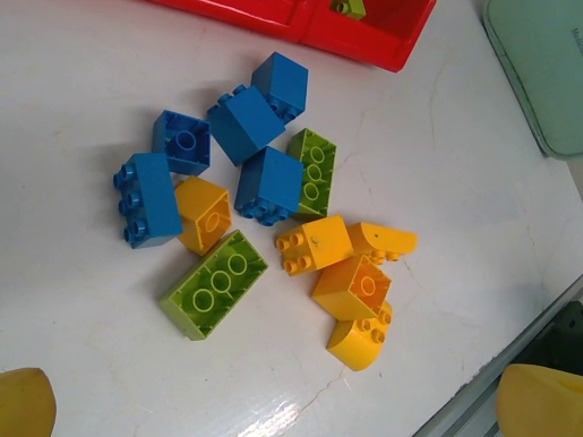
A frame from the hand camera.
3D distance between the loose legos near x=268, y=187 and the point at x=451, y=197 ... 256 millimeters
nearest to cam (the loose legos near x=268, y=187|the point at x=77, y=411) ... the point at x=77, y=411
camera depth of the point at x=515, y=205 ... 550 millimeters
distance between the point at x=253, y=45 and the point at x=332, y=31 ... 64 millimeters
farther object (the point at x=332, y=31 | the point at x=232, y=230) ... the point at x=332, y=31
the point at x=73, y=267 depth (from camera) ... 233 millimeters
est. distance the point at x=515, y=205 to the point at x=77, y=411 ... 517 millimeters
